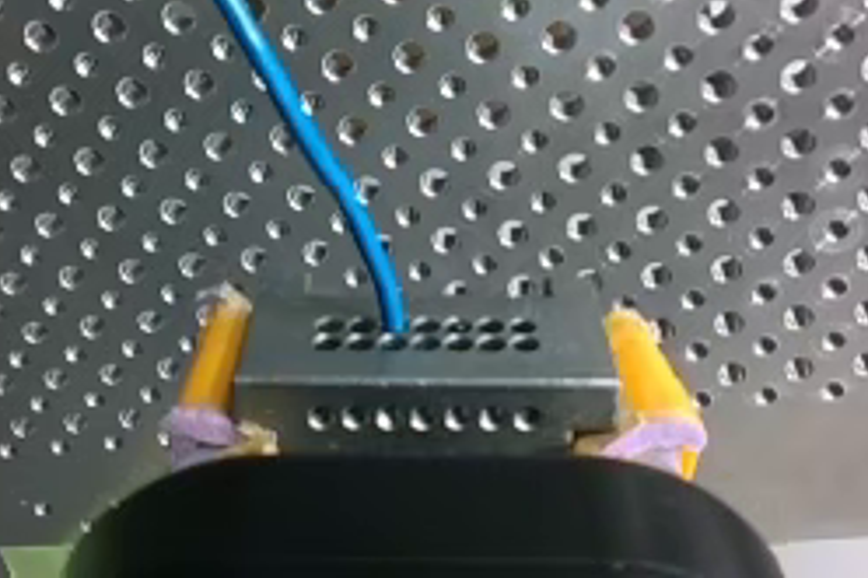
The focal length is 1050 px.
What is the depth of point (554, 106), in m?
0.292
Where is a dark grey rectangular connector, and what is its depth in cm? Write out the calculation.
Position in the image: (495, 380)
Endpoints: (239, 373), (614, 378)
Apparent size = sqrt((614 - 239)^2 + (378 - 373)^2) = 375 px
Physical size: about 4.0 cm
Distance = focal length * physical size / apparent size = 1050 * 4.0 / 375 = 11.2 cm
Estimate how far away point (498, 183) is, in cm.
30.5
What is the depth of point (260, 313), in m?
0.123
